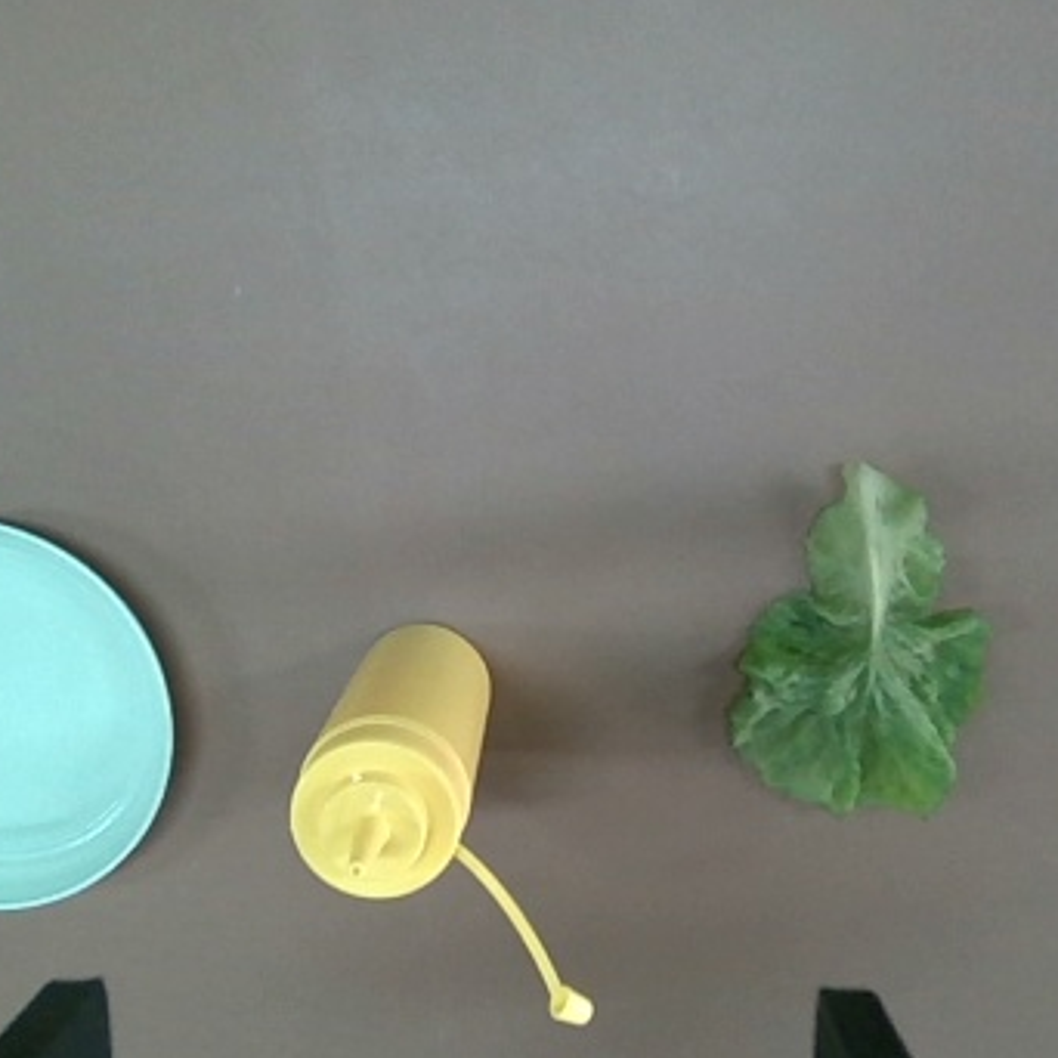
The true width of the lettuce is 109 millimetres.
